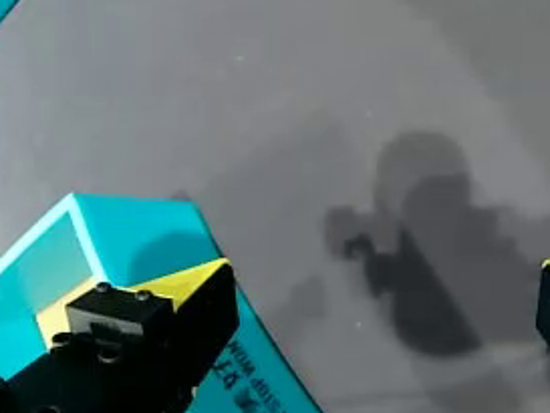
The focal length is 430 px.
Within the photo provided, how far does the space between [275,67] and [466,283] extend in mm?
233

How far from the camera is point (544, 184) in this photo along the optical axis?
271 millimetres

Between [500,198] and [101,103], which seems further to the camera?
[101,103]

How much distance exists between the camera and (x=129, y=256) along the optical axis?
0.26 metres

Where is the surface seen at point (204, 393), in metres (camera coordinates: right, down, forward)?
(-0.049, 0.116, 0.245)

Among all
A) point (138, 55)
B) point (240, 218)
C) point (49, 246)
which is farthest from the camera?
point (138, 55)

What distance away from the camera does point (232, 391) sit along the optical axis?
26.7 centimetres

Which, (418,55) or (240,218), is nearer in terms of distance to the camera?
(418,55)

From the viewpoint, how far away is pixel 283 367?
337 mm

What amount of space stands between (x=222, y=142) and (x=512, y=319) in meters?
0.28

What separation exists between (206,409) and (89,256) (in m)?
0.11

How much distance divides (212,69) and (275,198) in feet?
0.42

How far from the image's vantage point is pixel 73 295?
420 millimetres

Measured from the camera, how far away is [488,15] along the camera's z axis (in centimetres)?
28.1

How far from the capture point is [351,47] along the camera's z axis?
1.059 ft

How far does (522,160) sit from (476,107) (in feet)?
0.18

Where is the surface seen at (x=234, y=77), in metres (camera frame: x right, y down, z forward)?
(-0.038, -0.110, 0.361)

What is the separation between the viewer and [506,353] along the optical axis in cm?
28.4

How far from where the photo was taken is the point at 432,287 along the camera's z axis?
304 mm

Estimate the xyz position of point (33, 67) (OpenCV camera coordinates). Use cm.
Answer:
(-32.7, -15.2, 47.4)

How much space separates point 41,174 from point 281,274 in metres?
0.32

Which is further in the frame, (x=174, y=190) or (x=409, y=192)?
(x=174, y=190)

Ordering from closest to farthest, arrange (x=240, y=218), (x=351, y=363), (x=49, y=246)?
(x=49, y=246)
(x=351, y=363)
(x=240, y=218)
